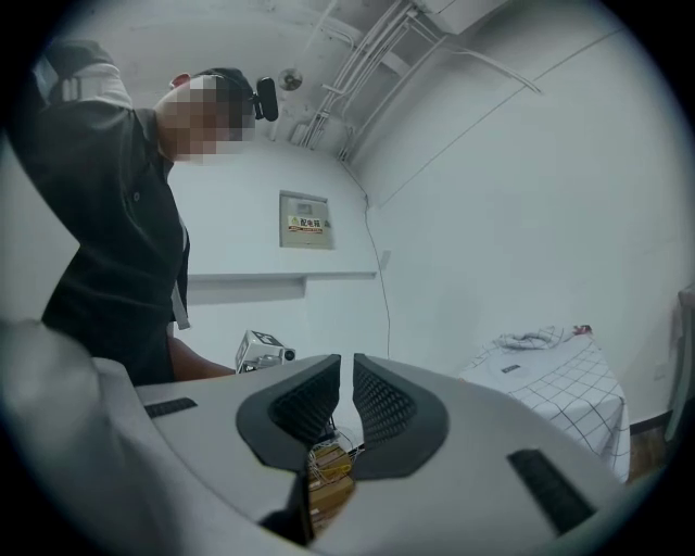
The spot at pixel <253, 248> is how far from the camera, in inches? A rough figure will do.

Looking through the camera, the spot at pixel <253, 248> is about 41 inches away.

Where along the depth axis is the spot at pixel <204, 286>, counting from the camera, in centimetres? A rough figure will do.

The spot at pixel <204, 286> appears at a camera distance of 94 centimetres.

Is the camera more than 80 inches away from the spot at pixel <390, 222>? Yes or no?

no

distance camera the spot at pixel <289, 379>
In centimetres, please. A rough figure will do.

The depth of the spot at pixel <289, 379> is 7 centimetres.

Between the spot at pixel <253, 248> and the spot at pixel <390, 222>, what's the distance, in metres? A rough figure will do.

Between the spot at pixel <253, 248> and the spot at pixel <390, 222>, the distance is 1.22 metres.

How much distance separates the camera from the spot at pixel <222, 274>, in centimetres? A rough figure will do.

The distance from the camera to the spot at pixel <222, 274> is 91 centimetres.

